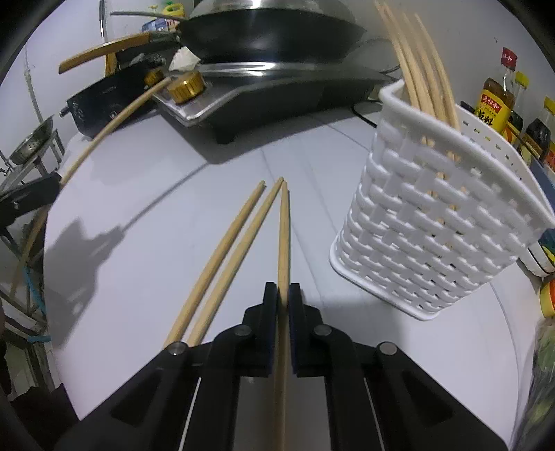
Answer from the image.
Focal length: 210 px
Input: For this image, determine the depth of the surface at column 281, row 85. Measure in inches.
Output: 7 inches.
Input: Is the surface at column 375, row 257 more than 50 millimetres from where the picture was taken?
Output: Yes.
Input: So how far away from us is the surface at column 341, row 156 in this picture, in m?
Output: 0.23 metres.
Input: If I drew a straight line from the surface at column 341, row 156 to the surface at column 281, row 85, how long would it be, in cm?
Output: 11 centimetres.
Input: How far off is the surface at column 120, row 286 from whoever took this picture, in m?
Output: 0.13 metres.
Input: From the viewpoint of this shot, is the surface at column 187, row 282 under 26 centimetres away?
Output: Yes.
